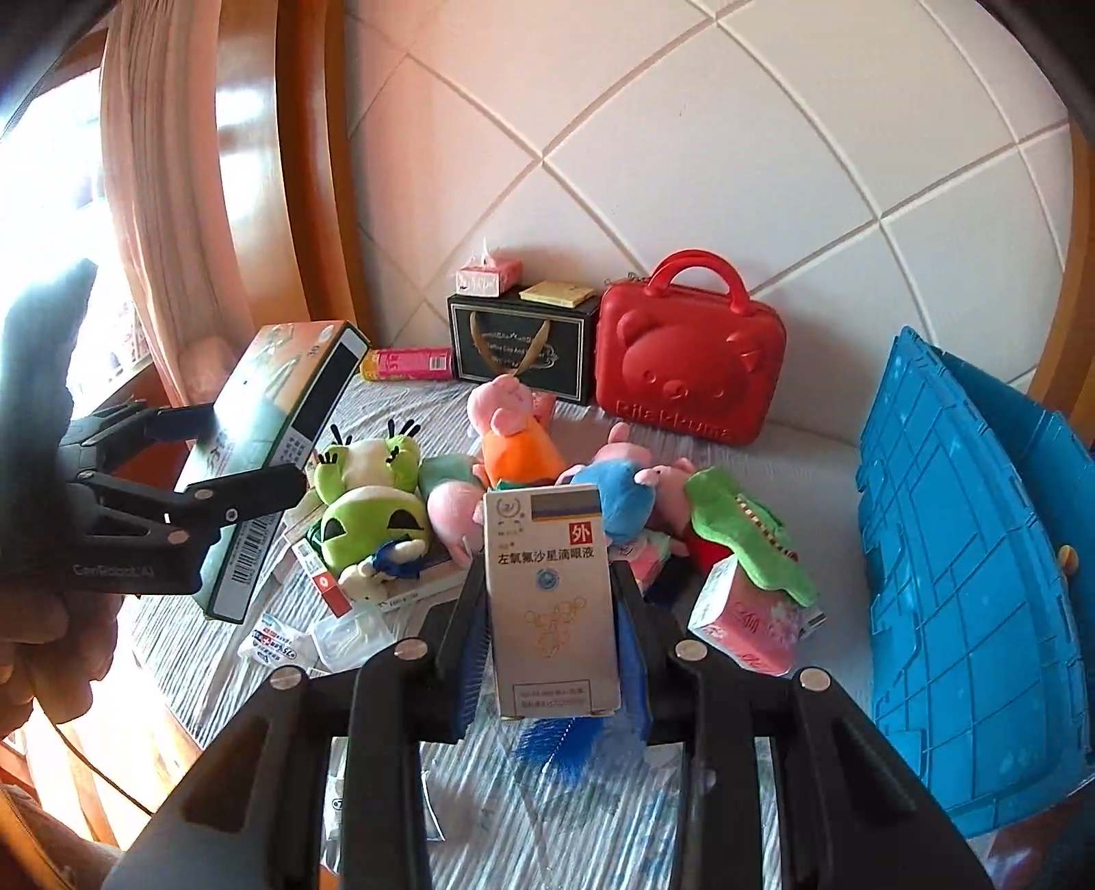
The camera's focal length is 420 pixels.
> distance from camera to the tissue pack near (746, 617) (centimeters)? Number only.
35.8
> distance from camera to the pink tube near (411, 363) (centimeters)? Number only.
82.2
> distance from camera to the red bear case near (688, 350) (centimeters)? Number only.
57.9
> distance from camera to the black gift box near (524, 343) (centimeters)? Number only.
73.3
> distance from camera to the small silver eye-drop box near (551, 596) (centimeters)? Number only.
10.1
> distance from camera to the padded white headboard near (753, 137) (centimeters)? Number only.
46.0
